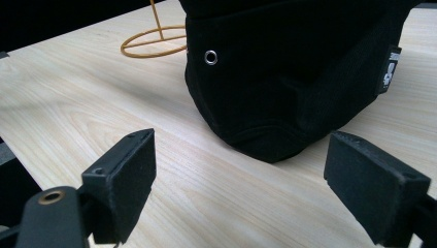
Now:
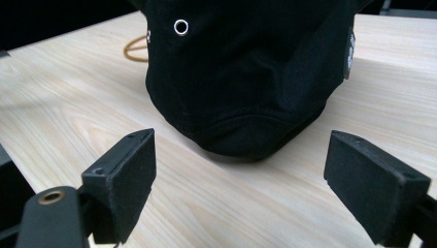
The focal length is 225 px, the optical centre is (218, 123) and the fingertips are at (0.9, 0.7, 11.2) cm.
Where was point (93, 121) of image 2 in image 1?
[91, 115]
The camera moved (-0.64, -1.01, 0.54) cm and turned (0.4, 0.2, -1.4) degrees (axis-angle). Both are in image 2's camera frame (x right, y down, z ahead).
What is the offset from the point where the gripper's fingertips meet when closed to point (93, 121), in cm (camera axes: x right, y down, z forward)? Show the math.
Match in image 1: (91, 115)
Lens distortion: small
With the camera's turn undone = (91, 115) rotated by (-0.4, -0.2, 1.4) degrees = (90, 113)
Shift in y = 113 - 121 = -8 px, too small to triangulate
Depth ≈ 26.0 cm
Right of the camera ≈ -14.6 cm
Down from the camera ≈ -0.3 cm
Offset = (right, down, depth) - fingertips = (-14.6, -0.3, 26.0) - (0.9, 0.7, 11.2) = (-15.5, -1.0, 14.8) cm
Would the fingertips close on that exact spot? no
